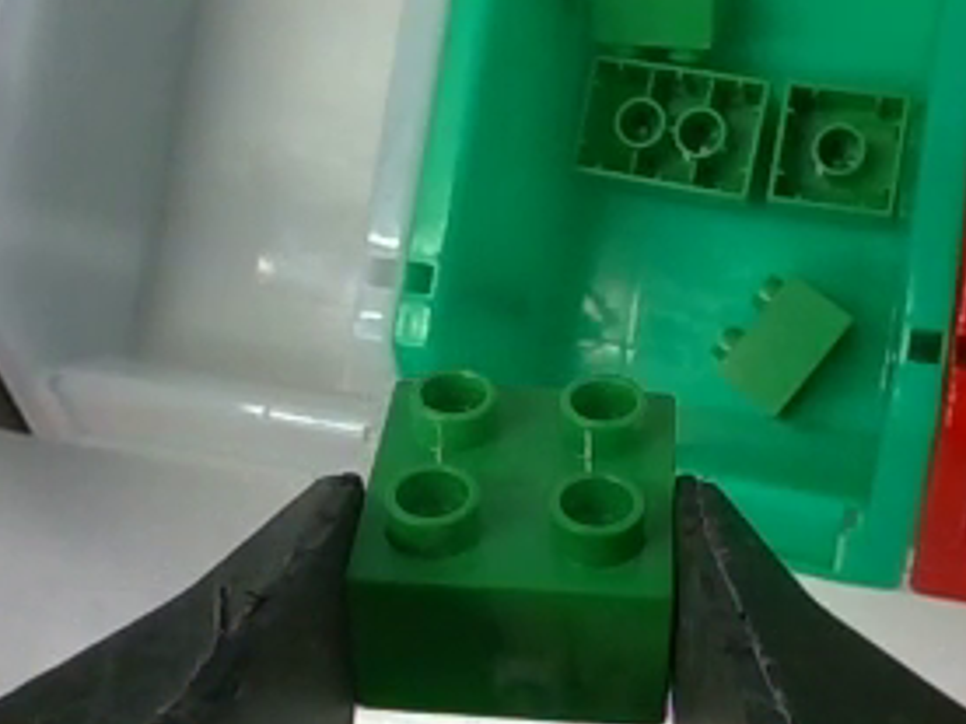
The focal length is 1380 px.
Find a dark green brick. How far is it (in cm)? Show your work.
Location: (519, 487)
Edges: (506, 715), (515, 387)
Apparent size = √((515 − 506)² + (715 − 387)²) = 328 px
Actual size ≈ 3.5 cm
Distance from the camera = focal length × actual size / apparent size = 1380 × 3.5 / 328 = 14.7 cm
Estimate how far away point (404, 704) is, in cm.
13.8
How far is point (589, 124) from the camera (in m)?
0.363
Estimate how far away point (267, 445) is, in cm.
36.3
